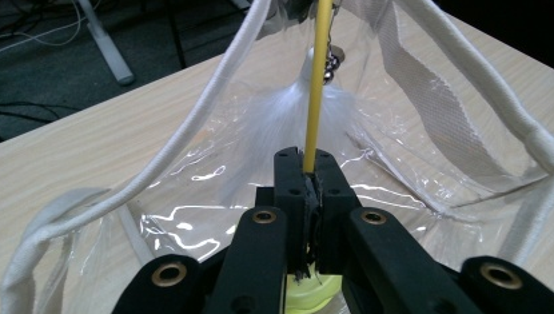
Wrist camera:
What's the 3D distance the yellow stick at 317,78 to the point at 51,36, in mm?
1906 millimeters
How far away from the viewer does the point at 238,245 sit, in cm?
6.3 centimeters
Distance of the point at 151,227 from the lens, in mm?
263 millimeters
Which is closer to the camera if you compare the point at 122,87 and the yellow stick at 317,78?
The yellow stick at 317,78
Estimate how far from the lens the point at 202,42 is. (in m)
1.466 meters
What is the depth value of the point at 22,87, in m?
1.265 meters
